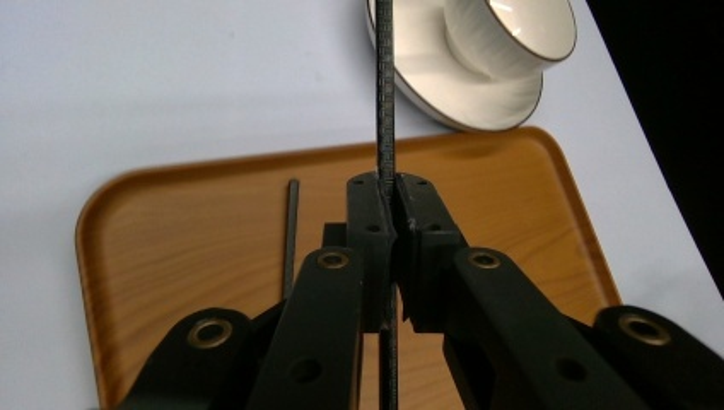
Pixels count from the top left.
Prompt: What's the straight distance from the tray at (514,190) over to the surface at (494,229)?
Response: Approximately 48 millimeters.

Prompt: How far does the camera sit from the surface at (46,166)?
Response: Approximately 182 millimeters.

Prompt: If I'm looking through this camera, how far away is the tray at (514,190)?
Response: Approximately 322 millimeters.

